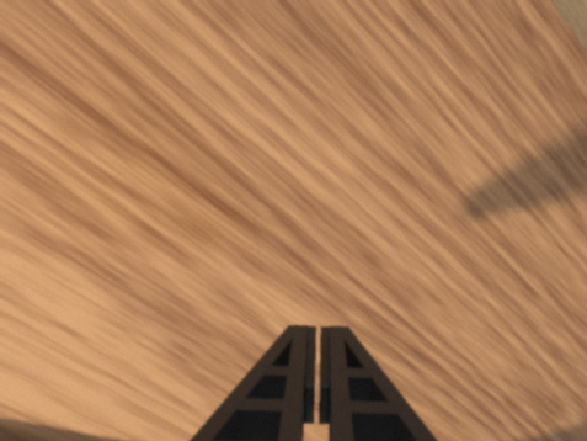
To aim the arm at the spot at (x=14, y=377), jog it nine centimetres to the left and two centimetres down.
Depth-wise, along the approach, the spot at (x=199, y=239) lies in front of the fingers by four centimetres.
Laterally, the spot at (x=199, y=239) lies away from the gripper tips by four centimetres to the left.
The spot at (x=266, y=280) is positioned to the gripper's left.
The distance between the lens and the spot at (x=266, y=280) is eighteen centimetres.
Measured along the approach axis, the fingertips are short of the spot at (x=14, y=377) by two centimetres.
